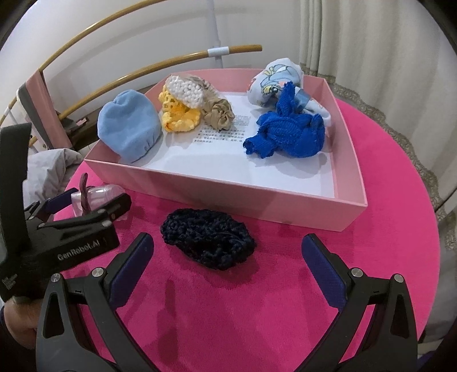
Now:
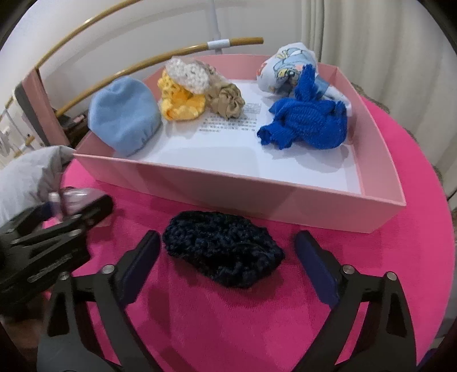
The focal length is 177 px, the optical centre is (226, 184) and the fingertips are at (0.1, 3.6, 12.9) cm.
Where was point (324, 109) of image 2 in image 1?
[300, 122]
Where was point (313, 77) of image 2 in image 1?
[292, 94]
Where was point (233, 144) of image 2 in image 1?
[223, 153]
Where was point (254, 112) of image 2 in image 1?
[243, 124]
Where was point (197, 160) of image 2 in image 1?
[192, 168]
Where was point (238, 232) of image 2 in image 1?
[219, 224]
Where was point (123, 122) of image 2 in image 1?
[128, 132]
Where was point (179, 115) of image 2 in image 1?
[177, 127]
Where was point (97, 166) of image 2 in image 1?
[105, 171]
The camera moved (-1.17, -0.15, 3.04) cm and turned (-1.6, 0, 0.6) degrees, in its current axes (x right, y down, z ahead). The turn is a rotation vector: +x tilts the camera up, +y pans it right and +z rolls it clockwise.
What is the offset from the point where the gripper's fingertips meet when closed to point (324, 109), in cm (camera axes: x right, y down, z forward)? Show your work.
Match in image 1: (300, 122)
Lens distortion: too large to triangulate
Estimated depth ≈ 13.1 cm
Right of the camera ≈ 8.8 cm
Down from the camera ≈ -6.8 cm
Offset = (right, down, depth) - fingertips = (8.8, -6.8, 13.1) - (0.1, 3.6, 12.9) = (8.7, -10.4, 0.2) cm
Is that point where the fingertips would close? no
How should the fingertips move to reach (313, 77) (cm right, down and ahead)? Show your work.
Match in image 1: (292, 94)
Lens distortion: too large to triangulate
Estimated depth ≈ 13.1 cm
Right of the camera ≈ 8.3 cm
Down from the camera ≈ -10.2 cm
Offset = (right, down, depth) - fingertips = (8.3, -10.2, 13.1) - (0.1, 3.6, 12.9) = (8.2, -13.8, 0.2) cm
Is that point where the fingertips would close? no
